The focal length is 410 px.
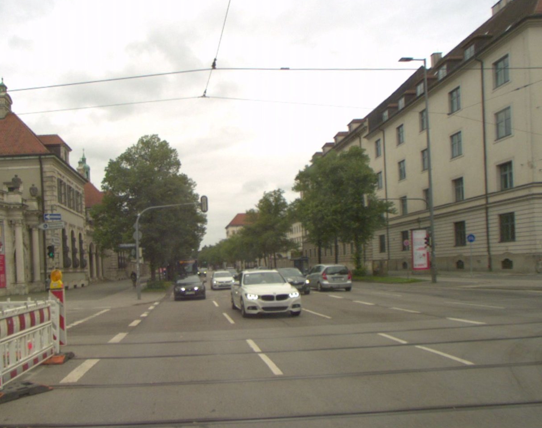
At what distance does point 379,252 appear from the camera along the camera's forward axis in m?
57.7

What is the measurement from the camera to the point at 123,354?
7.63 m

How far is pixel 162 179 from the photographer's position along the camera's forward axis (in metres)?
32.3

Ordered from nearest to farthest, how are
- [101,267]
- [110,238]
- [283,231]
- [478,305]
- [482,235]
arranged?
1. [478,305]
2. [110,238]
3. [482,235]
4. [101,267]
5. [283,231]

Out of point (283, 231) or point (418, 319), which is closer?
point (418, 319)

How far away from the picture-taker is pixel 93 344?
28.7 ft

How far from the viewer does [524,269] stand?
115ft

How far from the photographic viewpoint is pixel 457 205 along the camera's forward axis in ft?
142

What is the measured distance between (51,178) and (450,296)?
31.5 metres

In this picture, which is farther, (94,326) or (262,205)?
(262,205)

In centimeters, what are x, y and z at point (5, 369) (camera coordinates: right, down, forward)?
(-356, 205, 467)

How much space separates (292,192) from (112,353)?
157 feet

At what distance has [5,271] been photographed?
27.5 m

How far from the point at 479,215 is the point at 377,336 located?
1315 inches

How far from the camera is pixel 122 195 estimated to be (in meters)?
31.0

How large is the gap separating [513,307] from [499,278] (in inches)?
726

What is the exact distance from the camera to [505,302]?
62.0ft

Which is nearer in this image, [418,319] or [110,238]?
[418,319]

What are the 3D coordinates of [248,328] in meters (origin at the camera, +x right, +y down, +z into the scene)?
(-0.72, 3.30, 11.58)

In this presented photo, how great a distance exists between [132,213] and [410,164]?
106 feet

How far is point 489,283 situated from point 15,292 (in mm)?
33991

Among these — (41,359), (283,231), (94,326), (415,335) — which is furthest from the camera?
(283,231)

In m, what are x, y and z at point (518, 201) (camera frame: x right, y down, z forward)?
(17.94, -0.56, 35.75)
